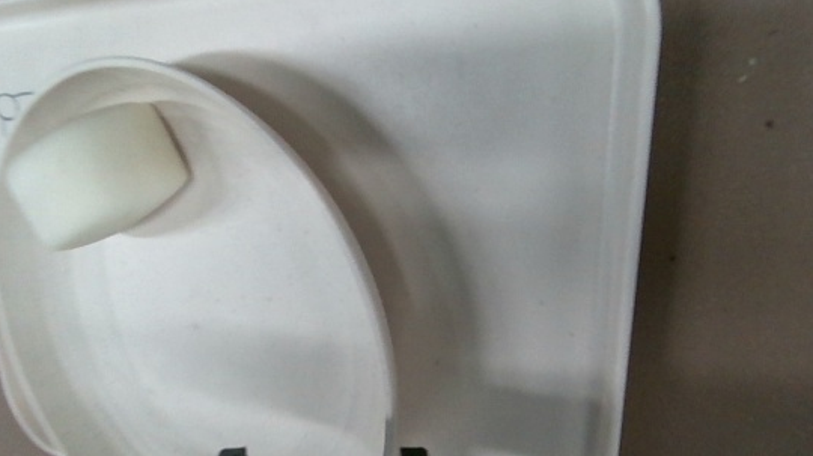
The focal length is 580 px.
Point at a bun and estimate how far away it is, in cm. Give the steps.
Pixel: (95, 176)
Edge pixels: (25, 215), (172, 136)
Apparent size = √((172 - 25)² + (215 - 136)²) = 167 px
Actual size ≈ 5.9 cm
Distance = focal length · actual size / apparent size = 580 · 5.9 / 167 = 20.5 cm
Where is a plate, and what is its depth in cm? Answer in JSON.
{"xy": [199, 354], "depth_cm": 24.6}
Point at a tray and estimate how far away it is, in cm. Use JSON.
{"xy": [523, 218], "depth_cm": 15.9}
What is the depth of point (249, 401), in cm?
23.5
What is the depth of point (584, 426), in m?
0.166
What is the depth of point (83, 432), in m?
0.276
